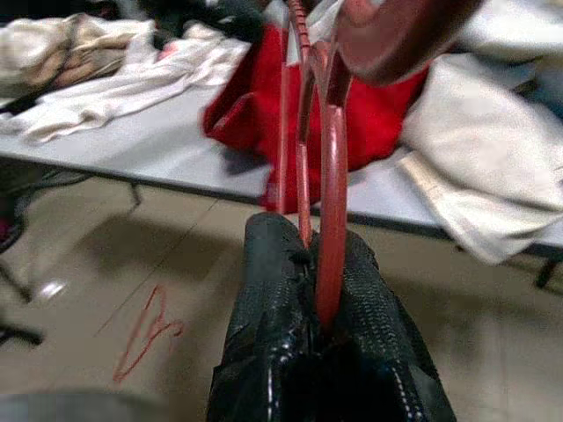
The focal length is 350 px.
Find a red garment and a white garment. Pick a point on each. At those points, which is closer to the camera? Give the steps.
Red garment: pixel (241, 119), depth ≈ 32.4 cm
White garment: pixel (486, 162), depth ≈ 28.8 cm
Depths: 28.8 < 32.4
Closer: white garment
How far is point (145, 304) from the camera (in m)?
1.12
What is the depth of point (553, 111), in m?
0.37
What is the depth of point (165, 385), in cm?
90.3
